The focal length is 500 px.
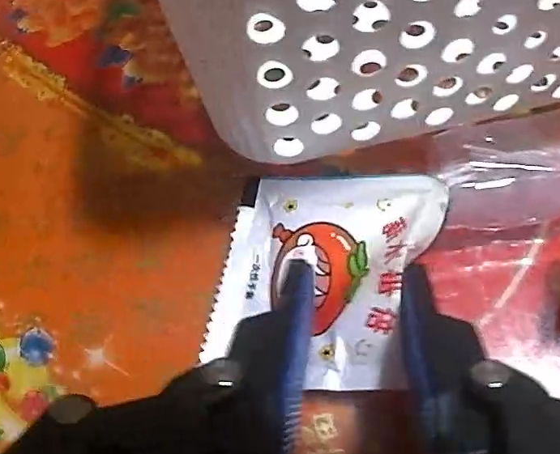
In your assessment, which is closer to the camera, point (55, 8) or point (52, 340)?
point (52, 340)

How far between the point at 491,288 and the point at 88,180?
0.141 m

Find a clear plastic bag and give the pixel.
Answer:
(514,172)

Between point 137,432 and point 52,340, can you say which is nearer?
point 137,432

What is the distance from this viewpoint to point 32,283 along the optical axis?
155mm

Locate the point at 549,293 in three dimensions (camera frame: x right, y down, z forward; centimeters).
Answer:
(7.7, 2.2, 12.9)

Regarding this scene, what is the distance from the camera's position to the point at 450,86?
127 millimetres

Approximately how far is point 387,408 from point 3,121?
0.195 m

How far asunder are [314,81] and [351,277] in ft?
0.172

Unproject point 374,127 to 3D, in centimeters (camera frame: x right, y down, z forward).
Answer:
(2.7, -2.9, 14.0)

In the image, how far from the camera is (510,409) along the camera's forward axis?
7.0 centimetres

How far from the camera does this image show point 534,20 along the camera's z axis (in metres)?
0.106

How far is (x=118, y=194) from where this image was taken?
169 millimetres

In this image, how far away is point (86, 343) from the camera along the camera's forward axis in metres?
0.143

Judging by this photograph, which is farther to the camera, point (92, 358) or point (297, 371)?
point (92, 358)

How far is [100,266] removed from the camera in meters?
0.156

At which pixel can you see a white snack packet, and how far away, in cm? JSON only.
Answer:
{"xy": [344, 269], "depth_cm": 13.2}

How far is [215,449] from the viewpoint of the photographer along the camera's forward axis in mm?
72

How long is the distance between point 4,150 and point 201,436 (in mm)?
170
